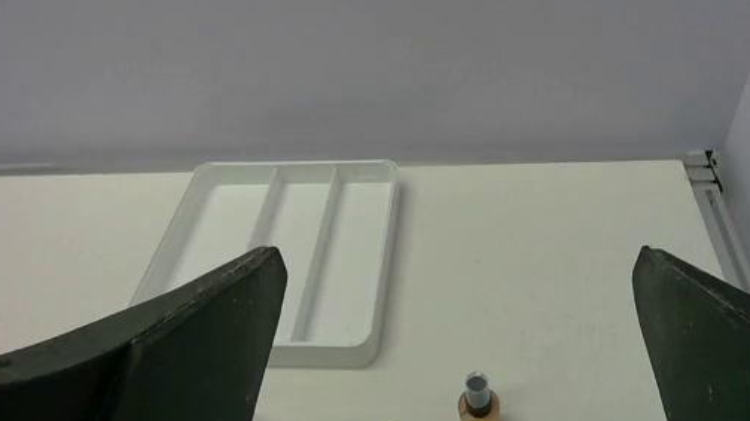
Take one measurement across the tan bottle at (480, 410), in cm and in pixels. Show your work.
Real size ≈ 3.5 cm
Opposite edges: (459, 412), (499, 409)
Apparent size = √((499 − 459)² + (412 − 409)²) = 40 px
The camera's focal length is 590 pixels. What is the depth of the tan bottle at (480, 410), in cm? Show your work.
Depth = focal length × real size ÷ apparent size = 590 × 3.5 ÷ 40 = 51.6 cm
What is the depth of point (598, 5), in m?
0.68
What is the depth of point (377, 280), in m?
0.64
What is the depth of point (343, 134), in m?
0.82
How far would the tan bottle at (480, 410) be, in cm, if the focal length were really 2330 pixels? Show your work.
Depth = focal length × real size ÷ apparent size = 2330 × 3.5 ÷ 40 = 203.9 cm
